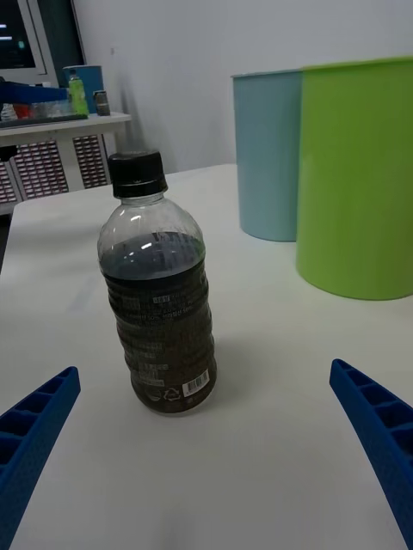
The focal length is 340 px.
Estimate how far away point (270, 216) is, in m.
0.490
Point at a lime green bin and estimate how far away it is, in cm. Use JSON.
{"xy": [354, 177], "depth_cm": 30.9}
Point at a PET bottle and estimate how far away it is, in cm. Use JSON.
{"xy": [162, 317], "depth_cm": 20.7}
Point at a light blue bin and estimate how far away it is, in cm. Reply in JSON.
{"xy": [267, 152], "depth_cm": 44.8}
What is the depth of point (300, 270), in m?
0.413
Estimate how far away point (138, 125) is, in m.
1.808
